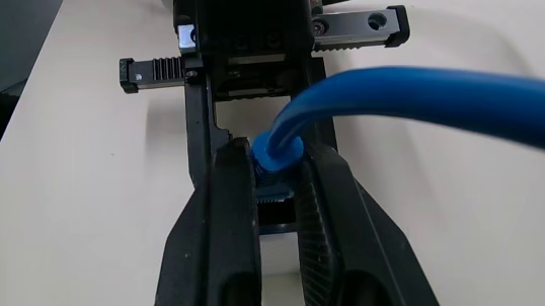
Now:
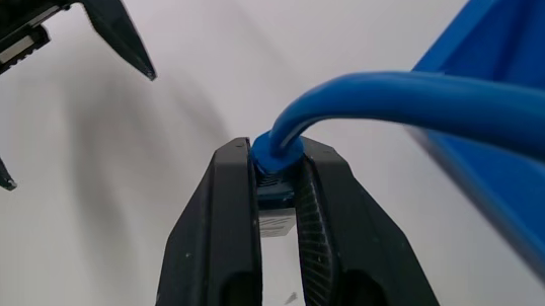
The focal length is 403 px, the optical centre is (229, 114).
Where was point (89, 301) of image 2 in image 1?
[117, 278]
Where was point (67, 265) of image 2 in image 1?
[100, 213]
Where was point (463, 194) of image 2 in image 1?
out of view
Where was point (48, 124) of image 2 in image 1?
[129, 20]
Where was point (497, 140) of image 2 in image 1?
on the gripper
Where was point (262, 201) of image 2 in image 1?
on the gripper
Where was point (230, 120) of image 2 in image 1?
hidden
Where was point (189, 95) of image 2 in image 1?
hidden
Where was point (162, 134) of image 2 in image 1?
hidden
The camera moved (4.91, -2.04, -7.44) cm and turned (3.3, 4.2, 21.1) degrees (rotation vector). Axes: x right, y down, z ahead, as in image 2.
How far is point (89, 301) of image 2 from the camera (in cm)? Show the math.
In image 1: (117, 278)
Lens distortion: small
Corrected for the turn = (117, 278) rotated by (-3.3, -4.2, -21.1) degrees = (156, 345)
Parallax in x = 156 - 89 = 67 px
Pixels from centre = 156 - 229 = -73 px
Depth = (focal length * move right - pixels from centre * move ahead) / parallax = (403 * 4.91 - (-73) * (-7.44)) / 67 = (1978.73 - 543.12) / 67 = 1435.61 / 67 = 21.4 cm
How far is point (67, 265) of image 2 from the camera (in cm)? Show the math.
In image 1: (100, 213)
Lens distortion: small
Corrected for the turn = (100, 213) rotated by (-3.3, -4.2, -21.1) degrees = (116, 287)
Parallax in x = 116 - 67 = 49 px
Pixels from centre = 116 - 229 = -113 px
Depth = (focal length * move right - pixels from centre * move ahead) / parallax = (403 * 4.91 - (-113) * (-7.44)) / 49 = (1978.73 - 840.72) / 49 = 1138.01 / 49 = 23.2 cm
